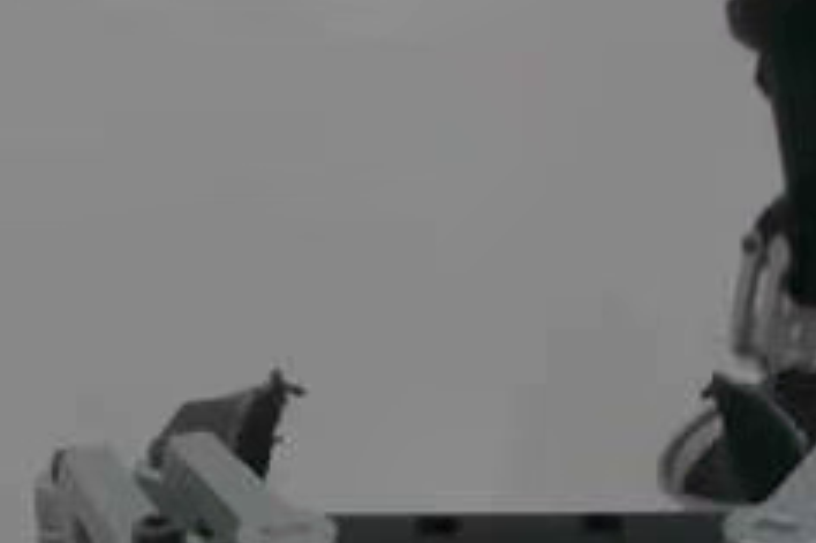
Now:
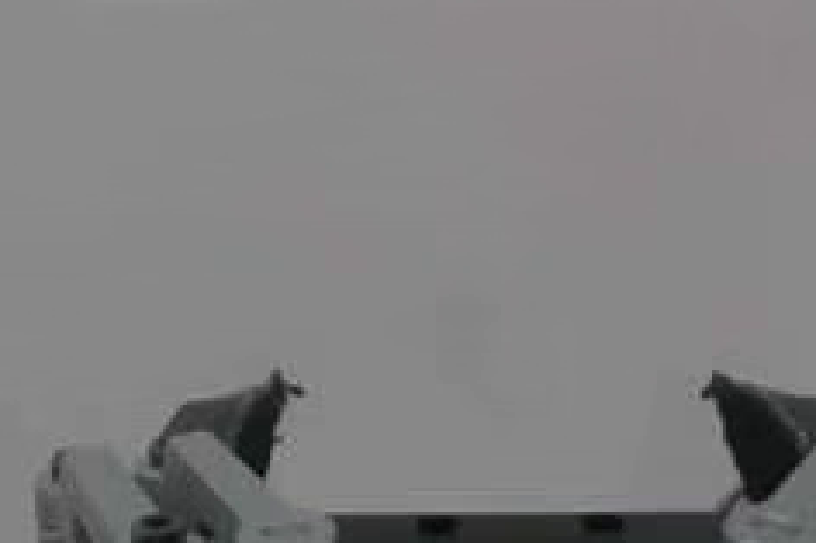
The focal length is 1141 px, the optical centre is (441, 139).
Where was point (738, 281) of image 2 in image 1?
[696, 227]
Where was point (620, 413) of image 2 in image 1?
[579, 358]
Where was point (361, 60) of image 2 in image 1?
[316, 7]
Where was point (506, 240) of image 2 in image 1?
[464, 187]
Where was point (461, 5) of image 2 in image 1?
out of view
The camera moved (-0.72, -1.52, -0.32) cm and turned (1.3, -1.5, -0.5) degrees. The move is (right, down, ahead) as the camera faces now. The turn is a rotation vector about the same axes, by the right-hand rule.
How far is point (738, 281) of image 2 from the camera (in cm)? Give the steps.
Same point in image 1: (696, 227)
Lens distortion: small
Without the rotation = (696, 227) rotated by (-1.3, 1.5, 0.5) degrees = (727, 256)
Parallax in y = 256 − 281 = -25 px
Pixels from centre = 256 − 139 = 117 px
Depth = (focal length × move down − pixels from centre × move ahead) / parallax = (1141 × (-1.52) − 117 × (-0.32)) / (-25) = (-1734.32 − (-37.44)) / (-25) = -1696.88 / (-25) = 67.9 cm
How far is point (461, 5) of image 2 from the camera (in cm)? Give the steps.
Same point in image 1: out of view, so can't triangulate
Depth by eye ≈ 67.7 cm
